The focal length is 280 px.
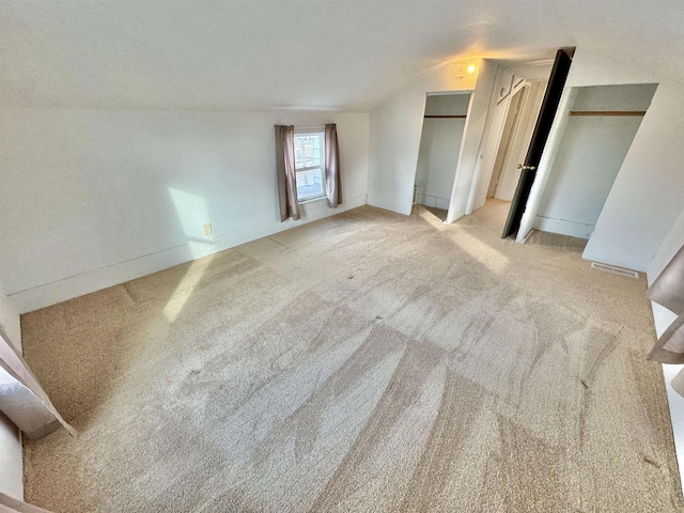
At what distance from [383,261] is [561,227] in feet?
8.70

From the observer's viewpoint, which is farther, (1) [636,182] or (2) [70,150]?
(1) [636,182]

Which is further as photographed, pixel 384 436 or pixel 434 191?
pixel 434 191

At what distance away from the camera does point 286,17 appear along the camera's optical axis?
1.72m

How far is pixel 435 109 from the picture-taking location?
438 cm

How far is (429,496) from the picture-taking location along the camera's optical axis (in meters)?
1.16

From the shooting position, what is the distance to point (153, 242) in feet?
8.88

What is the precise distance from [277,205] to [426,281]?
6.99 ft

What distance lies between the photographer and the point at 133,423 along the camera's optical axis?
143 cm

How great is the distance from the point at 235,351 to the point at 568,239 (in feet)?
13.4

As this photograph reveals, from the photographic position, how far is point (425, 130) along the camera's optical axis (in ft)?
15.1

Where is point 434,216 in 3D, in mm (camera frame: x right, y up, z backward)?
(1474, 639, -4418)

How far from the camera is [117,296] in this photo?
2414mm

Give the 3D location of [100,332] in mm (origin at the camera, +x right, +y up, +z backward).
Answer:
(-1757, -557, -2020)

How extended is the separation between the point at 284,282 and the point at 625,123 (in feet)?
13.5

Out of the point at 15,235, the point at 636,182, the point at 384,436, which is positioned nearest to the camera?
the point at 384,436

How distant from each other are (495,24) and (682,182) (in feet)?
7.08

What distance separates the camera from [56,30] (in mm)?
1380

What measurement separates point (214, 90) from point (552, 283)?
3.48 metres

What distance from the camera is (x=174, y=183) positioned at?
269cm

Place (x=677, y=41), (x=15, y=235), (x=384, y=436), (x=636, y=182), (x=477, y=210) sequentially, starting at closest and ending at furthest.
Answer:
(x=384, y=436)
(x=677, y=41)
(x=15, y=235)
(x=636, y=182)
(x=477, y=210)

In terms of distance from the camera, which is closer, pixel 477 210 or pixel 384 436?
pixel 384 436

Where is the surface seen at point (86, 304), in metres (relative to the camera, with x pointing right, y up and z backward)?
(-2.14, -0.40, -2.31)
